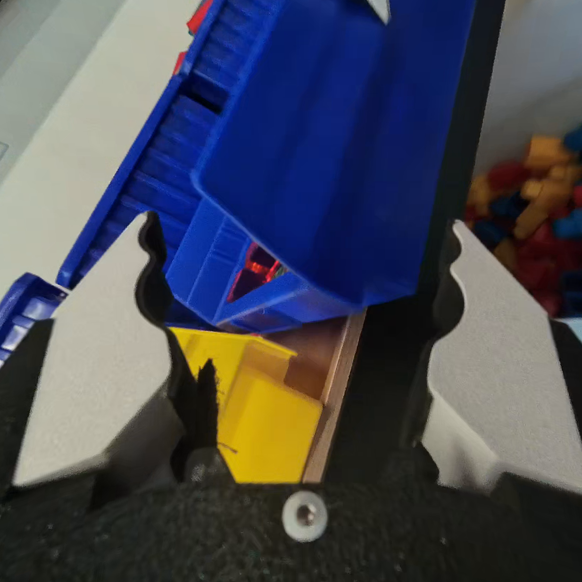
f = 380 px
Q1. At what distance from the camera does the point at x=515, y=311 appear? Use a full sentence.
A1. The range from the camera to the point at x=515, y=311 is 88 millimetres.

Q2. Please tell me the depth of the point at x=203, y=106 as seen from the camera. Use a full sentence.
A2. Measured from the camera, the point at x=203, y=106 is 480 millimetres away.

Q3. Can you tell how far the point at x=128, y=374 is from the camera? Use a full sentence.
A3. The point at x=128, y=374 appears at a camera distance of 76 millimetres.

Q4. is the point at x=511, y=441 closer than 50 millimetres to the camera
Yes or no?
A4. No

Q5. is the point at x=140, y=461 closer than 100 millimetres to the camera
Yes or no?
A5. Yes

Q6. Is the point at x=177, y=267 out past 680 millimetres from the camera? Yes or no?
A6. No

